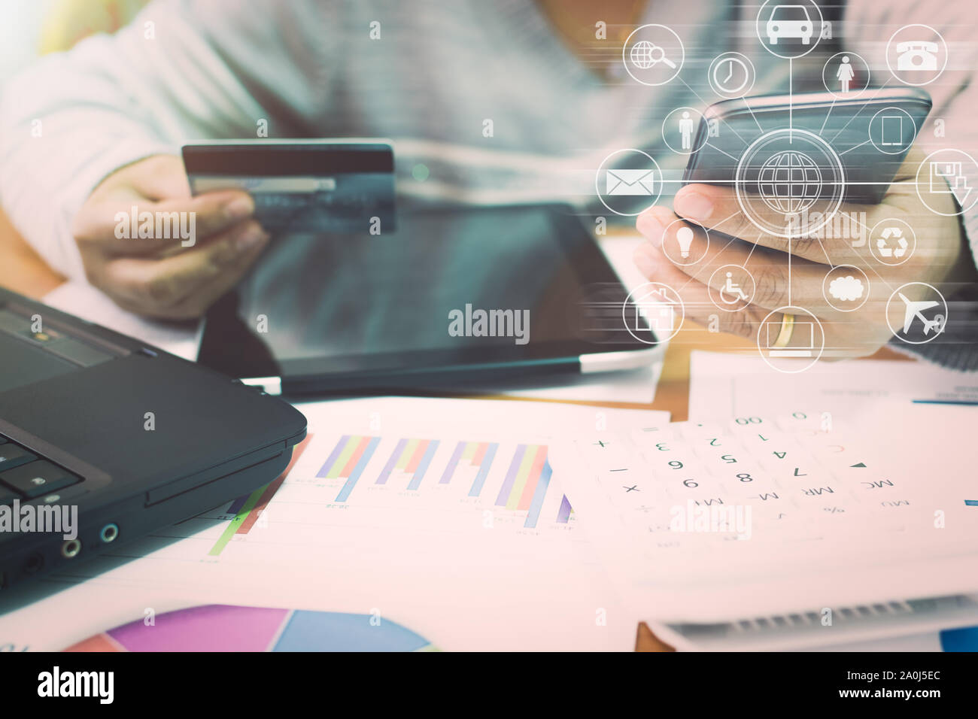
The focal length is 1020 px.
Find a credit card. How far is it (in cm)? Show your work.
Pixel: (302, 182)
Edge pixels: (185, 165), (392, 195)
Size in the image = √((392 - 185)² + (195 - 165)²) = 209 px
Real size ≈ 8.6 cm
Distance from the camera = focal length · real size / size in the image = 1020 · 8.6 / 209 = 42.0 cm
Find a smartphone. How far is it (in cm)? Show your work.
Pixel: (812, 127)
Edge pixels: (693, 147), (919, 131)
Size in the image = √((919 - 693)² + (147 - 131)²) = 227 px
Real size ≈ 7.8 cm
Distance from the camera = focal length · real size / size in the image = 1020 · 7.8 / 227 = 35.0 cm
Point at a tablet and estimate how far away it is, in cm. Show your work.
Pixel: (426, 303)
Edge pixels: (206, 323), (625, 292)
Size in the image = √((625 - 206)² + (323 - 292)²) = 420 px
Real size ≈ 17.5 cm
Distance from the camera = focal length · real size / size in the image = 1020 · 17.5 / 420 = 42.5 cm
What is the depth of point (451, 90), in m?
0.50
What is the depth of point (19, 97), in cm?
50.9
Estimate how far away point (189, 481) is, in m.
0.30
